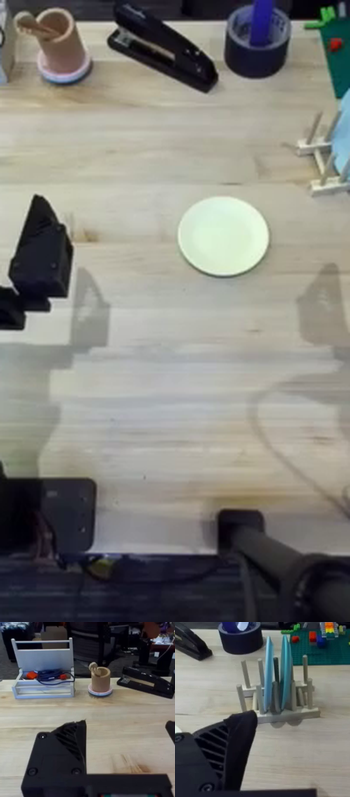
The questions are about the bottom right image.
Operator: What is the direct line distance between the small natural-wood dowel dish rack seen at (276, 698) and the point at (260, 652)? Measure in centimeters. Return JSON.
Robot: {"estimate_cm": 22.3}
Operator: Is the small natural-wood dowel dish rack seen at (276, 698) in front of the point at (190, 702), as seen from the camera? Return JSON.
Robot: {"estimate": true}
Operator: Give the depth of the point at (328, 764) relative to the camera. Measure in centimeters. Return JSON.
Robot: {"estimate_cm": 32.8}
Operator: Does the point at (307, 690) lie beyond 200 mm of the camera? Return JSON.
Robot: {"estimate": true}
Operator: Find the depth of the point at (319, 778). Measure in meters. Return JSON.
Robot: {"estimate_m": 0.316}
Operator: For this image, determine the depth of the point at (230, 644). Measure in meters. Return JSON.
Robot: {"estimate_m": 0.557}
